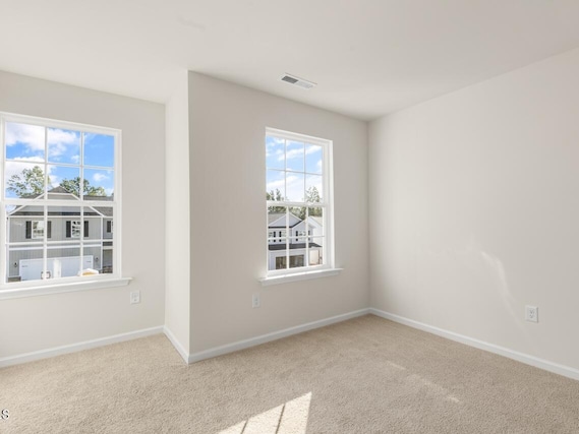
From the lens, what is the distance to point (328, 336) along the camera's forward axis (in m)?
3.27

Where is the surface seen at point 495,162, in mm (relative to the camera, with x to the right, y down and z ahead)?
(1893, -504, 2809)

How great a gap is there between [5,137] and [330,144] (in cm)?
315

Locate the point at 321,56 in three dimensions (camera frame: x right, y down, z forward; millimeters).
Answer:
(258, -1290, 2510)

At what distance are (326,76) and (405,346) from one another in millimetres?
2670

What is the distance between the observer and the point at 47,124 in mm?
3001

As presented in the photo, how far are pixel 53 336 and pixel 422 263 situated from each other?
12.2ft

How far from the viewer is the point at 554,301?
8.02ft

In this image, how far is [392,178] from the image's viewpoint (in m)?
3.80

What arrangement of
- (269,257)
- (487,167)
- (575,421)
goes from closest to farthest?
(575,421) < (487,167) < (269,257)

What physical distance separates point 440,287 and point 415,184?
116 cm

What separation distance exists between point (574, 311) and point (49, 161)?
467 cm

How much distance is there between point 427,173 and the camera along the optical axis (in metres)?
3.39

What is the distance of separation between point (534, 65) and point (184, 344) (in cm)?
385

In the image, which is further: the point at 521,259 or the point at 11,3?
the point at 521,259

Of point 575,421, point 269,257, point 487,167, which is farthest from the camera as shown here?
point 269,257

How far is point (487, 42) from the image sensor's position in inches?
88.6

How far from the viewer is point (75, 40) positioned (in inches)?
91.3

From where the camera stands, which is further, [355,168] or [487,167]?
[355,168]

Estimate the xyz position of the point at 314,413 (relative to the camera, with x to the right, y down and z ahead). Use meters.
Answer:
(0.17, 1.26, 2.01)

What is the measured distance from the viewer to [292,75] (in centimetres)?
286

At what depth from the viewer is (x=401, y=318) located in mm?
3663
